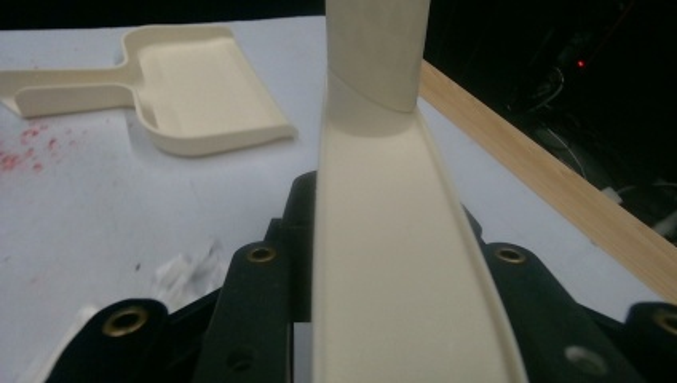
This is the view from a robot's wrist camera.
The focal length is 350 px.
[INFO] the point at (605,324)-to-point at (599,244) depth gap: 18.9 cm
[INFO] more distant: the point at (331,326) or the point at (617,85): the point at (617,85)
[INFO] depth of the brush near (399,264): 7.2 cm
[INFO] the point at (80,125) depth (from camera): 24.0 cm
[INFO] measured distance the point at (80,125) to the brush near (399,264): 26.2 cm
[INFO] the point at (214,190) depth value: 22.1 cm
